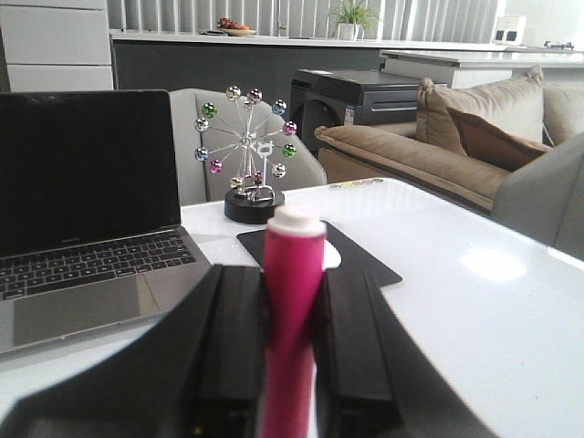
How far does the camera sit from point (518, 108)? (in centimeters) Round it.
191 centimeters
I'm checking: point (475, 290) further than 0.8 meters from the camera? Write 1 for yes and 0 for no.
0
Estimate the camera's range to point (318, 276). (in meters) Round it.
0.11 meters
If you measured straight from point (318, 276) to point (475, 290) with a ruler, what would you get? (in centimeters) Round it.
53 centimeters
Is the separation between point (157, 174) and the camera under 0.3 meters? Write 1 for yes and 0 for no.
0
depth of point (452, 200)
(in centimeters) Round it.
134 centimeters
